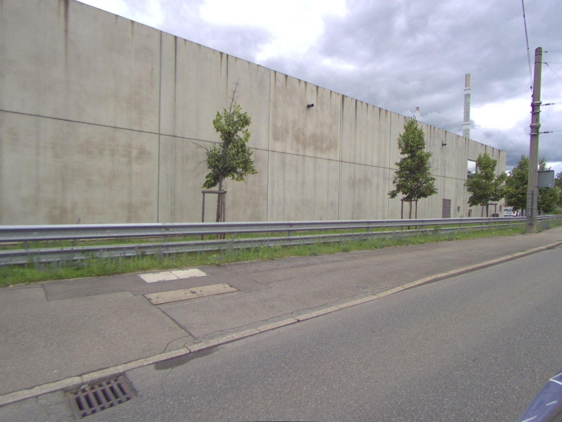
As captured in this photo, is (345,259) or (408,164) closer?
(345,259)

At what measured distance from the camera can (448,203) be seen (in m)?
28.9

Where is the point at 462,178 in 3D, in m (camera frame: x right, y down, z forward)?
(15.83, -2.77, 30.49)

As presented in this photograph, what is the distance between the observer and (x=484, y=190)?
24841 mm

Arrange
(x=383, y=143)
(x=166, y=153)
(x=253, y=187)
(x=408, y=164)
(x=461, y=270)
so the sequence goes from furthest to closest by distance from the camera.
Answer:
(x=383, y=143), (x=408, y=164), (x=253, y=187), (x=166, y=153), (x=461, y=270)

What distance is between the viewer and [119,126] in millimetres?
11918

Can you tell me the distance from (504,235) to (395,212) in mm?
6901

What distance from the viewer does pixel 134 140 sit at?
1221 cm

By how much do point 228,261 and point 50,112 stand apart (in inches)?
289

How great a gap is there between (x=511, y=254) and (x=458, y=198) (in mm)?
20437

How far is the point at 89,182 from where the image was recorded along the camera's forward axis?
11357 mm

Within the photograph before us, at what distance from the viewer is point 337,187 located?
19477 mm

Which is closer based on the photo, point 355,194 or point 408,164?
point 408,164

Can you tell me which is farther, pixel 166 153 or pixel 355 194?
pixel 355 194

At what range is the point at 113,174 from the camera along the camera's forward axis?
11824mm

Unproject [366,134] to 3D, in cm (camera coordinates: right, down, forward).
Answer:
(520, -446, 2119)

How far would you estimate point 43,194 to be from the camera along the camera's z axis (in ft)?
34.5

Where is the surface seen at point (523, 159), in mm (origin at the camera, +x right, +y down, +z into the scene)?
(22866, -4643, 32757)

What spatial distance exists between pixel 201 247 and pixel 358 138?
14.3 meters

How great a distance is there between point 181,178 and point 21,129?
5.08m

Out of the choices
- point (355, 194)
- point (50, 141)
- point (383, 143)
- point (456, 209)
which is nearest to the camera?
point (50, 141)

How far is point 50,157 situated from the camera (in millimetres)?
10608

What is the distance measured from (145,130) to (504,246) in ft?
46.6
